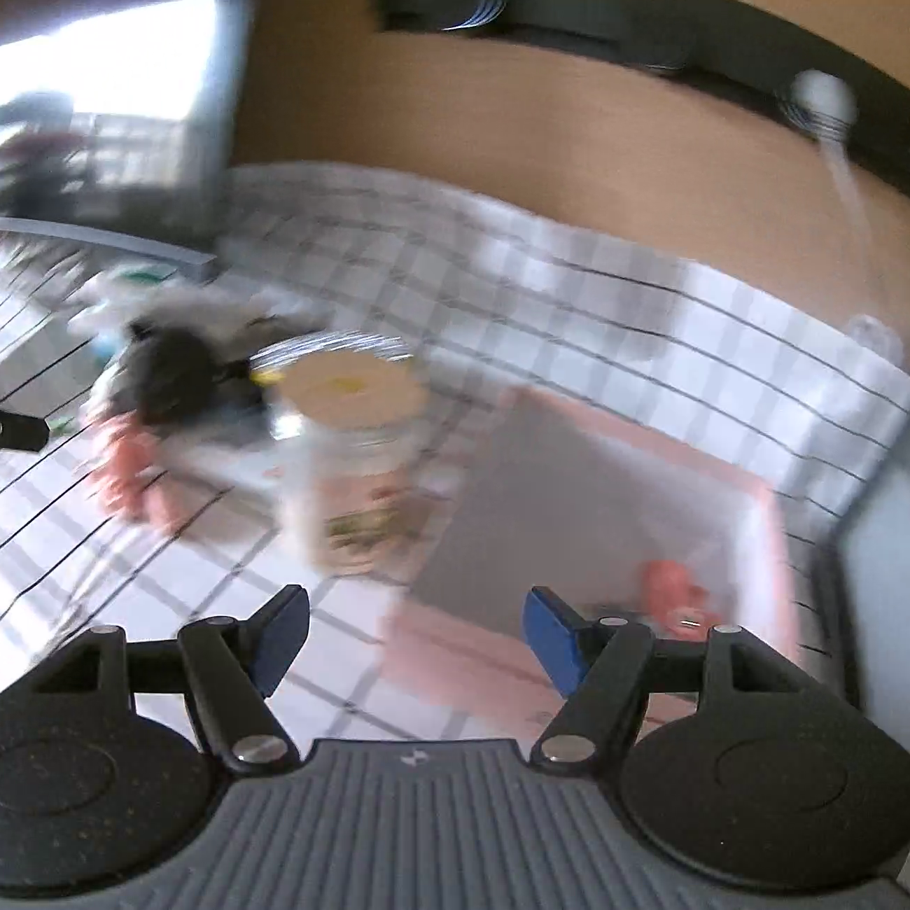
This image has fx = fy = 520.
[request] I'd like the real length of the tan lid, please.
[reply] About 7.1 centimetres.
